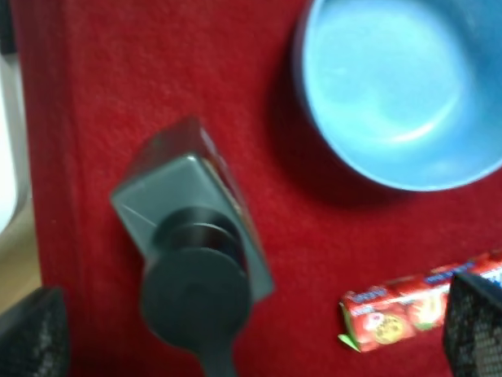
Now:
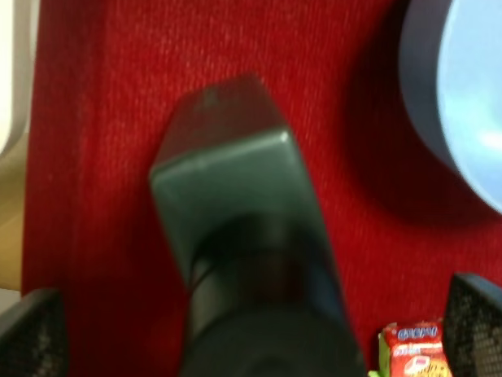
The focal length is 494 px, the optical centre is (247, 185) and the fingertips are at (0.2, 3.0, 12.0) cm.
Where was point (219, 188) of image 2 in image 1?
[157, 198]
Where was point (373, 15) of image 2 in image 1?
[273, 57]
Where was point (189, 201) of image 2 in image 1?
[140, 210]
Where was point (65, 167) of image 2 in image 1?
[63, 212]
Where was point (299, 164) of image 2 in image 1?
[206, 172]
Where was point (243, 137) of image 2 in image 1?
[166, 162]
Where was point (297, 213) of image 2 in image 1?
[213, 205]
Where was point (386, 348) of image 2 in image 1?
[347, 312]
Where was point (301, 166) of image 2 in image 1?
[208, 174]
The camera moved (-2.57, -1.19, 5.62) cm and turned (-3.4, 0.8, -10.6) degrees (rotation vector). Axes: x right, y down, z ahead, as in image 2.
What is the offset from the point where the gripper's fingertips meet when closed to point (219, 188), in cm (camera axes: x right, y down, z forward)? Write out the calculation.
Same point in image 1: (157, 198)
Lens distortion: small
With the camera's turn undone = (157, 198) rotated by (3.4, -0.8, 10.6) degrees = (152, 151)
Parallax in x = 152 − 219 = -67 px
Pixels from centre = 152 − 247 = -95 px
Depth = (focal length × move right − pixels from centre × move ahead) / parallax = (494 × (-2.57) − (-95) × 5.62) / (-67) = (-1269.58 − (-533.9)) / (-67) = -735.68 / (-67) = 11.0 cm
Right of the camera = (x − centre x) × depth / focal length = (219 − 247) × 11.0 / 494 = -0.6 cm
Down from the camera = (y − centre y) × depth / focal length = (188 − 185) × 11.0 / 494 = 0.1 cm
From the fingertips = (right, down, depth) − fingertips = (-0.6, 0.1, 11.0) − (0.2, 3.0, 12.0) = (-0.8, -2.9, -1.0) cm
Between the fingers? no
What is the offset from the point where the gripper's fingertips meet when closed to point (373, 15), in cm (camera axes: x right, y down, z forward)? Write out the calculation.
Same point in image 1: (273, 57)
Lens distortion: small
With the camera's turn undone = (273, 57) rotated by (3.4, -0.8, 10.6) degrees = (293, 32)
Parallax in x = 293 − 373 = -80 px
Pixels from centre = 293 − 247 = 46 px
Depth = (focal length × move right − pixels from centre × move ahead) / parallax = (494 × (-2.57) − 46 × 5.62) / (-80) = (-1269.58 − 258.52) / (-80) = -1528.1 / (-80) = 19.1 cm
Right of the camera = (x − centre x) × depth / focal length = (373 − 247) × 19.1 / 494 = 4.9 cm
Down from the camera = (y − centre y) × depth / focal length = (15 − 185) × 19.1 / 494 = -6.6 cm
From the fingertips = (right, down, depth) − fingertips = (4.9, -6.6, 19.1) − (0.2, 3.0, 12.0) = (4.7, -9.6, 7.1) cm
Between the fingers? no
